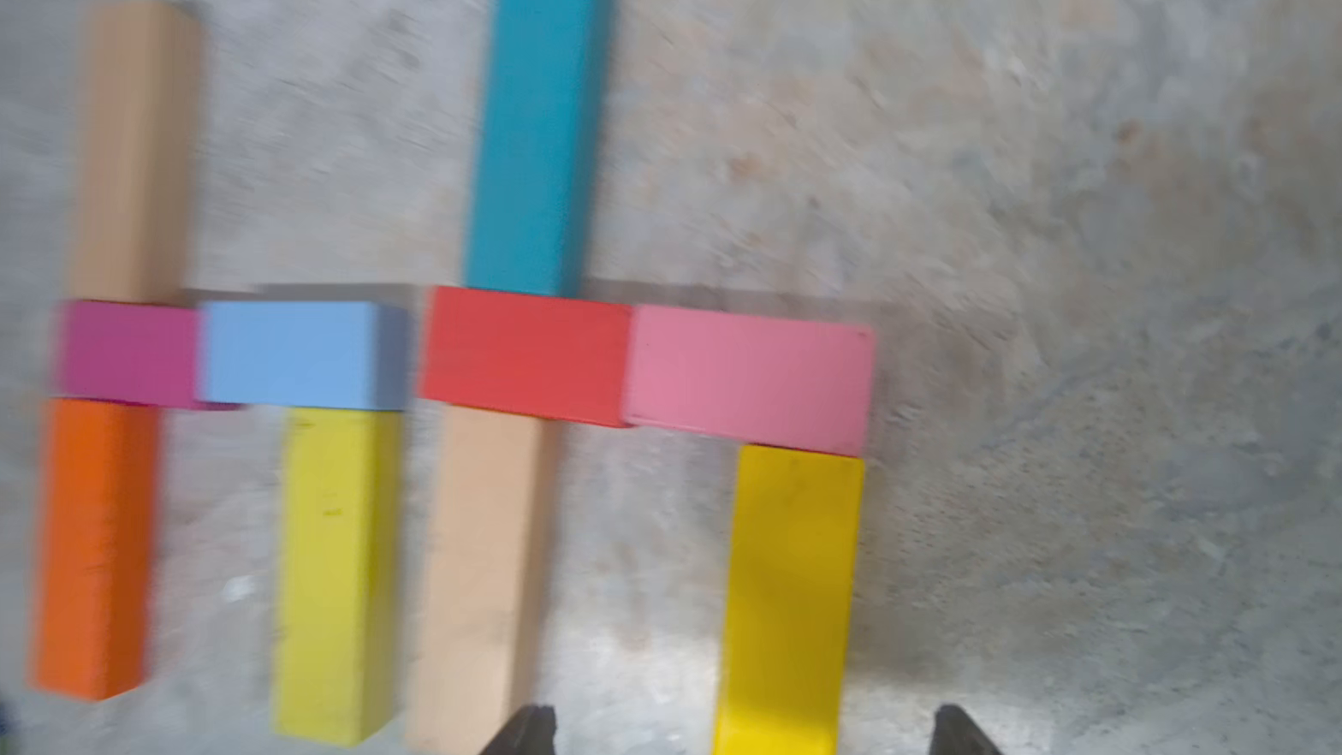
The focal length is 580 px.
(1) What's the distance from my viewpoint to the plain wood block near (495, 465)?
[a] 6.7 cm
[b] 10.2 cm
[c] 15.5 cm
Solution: c
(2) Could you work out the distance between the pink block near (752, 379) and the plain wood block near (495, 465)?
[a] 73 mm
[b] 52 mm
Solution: a
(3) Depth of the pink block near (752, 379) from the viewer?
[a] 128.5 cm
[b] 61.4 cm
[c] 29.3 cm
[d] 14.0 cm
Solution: d
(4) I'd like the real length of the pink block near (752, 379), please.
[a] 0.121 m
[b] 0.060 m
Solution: b
